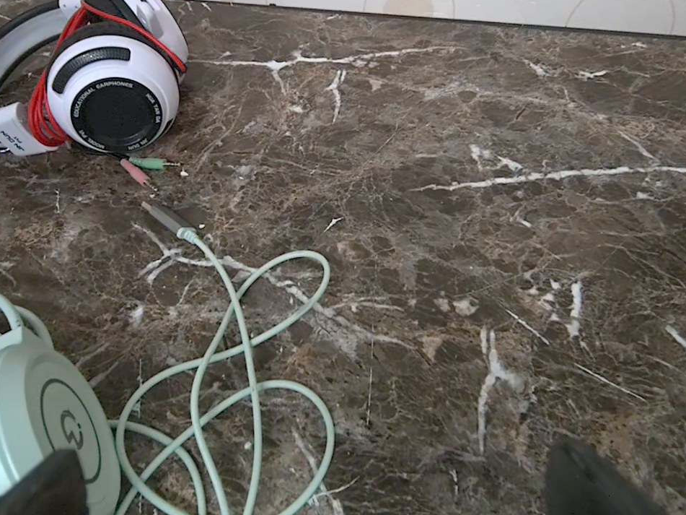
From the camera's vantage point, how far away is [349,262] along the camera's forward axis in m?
0.351

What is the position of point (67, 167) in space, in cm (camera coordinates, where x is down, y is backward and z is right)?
(-7.3, -40.3, -24.0)

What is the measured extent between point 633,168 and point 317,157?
0.251m

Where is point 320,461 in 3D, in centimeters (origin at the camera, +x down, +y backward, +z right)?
(10.5, -28.7, -1.4)

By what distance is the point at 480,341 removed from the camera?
1.051 feet

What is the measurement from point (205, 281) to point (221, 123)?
0.153 m

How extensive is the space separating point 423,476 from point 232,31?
43.4 centimetres

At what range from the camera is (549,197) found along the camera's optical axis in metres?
0.377

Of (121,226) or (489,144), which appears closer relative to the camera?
(121,226)

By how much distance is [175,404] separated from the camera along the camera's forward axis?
30.4 cm

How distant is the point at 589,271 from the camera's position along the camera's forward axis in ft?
1.129

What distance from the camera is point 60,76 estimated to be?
1.097ft

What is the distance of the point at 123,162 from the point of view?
39.5 cm

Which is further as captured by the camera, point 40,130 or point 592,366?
point 40,130

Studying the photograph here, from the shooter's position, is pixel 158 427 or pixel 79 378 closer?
pixel 79 378

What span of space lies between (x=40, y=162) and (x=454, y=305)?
0.363 metres

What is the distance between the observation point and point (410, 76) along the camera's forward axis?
45.1 centimetres
